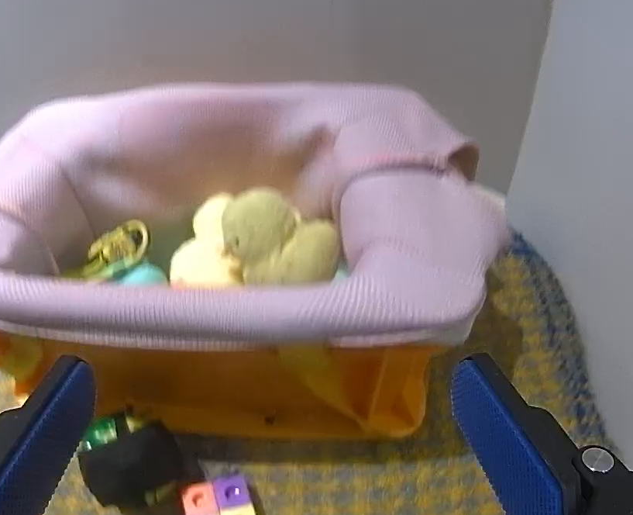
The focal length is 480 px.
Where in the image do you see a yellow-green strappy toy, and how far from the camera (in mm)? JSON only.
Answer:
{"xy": [115, 250], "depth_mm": 298}

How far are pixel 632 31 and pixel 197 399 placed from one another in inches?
15.51

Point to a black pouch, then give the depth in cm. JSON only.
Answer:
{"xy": [139, 463], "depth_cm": 22.9}

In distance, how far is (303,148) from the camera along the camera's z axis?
31.8 centimetres

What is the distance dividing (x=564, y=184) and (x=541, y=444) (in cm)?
38.0

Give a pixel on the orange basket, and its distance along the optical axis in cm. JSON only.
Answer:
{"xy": [251, 393], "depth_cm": 27.5}

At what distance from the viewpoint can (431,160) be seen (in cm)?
25.0

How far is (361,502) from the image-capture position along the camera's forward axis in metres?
0.265

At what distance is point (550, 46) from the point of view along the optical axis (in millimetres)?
382

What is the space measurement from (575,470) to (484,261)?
0.497 feet

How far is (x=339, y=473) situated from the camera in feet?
0.913

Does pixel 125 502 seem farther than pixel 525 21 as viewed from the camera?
No

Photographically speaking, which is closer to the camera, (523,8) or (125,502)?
(125,502)

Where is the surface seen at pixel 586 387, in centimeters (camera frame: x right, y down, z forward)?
(20.7, 10.0, 31.3)

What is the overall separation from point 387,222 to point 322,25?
240 mm

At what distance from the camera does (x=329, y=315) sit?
18.9 cm

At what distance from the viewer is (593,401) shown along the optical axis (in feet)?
0.997

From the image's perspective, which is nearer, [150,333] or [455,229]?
[150,333]

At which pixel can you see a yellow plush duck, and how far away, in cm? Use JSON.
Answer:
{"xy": [259, 238], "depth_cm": 27.6}

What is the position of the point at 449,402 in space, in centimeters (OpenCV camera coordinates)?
(9.2, 9.9, 30.7)

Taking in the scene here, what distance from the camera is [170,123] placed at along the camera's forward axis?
0.314 m
